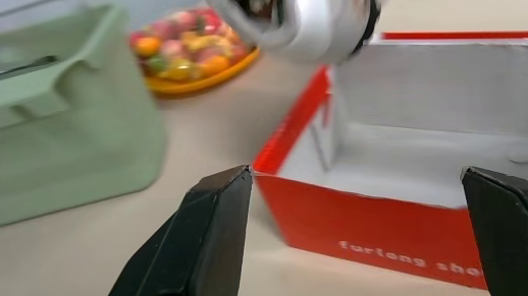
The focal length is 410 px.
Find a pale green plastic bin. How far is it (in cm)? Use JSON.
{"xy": [70, 110], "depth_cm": 31.1}
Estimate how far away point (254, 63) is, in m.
0.52
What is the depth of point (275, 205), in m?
0.26
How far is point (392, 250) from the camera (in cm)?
24.2
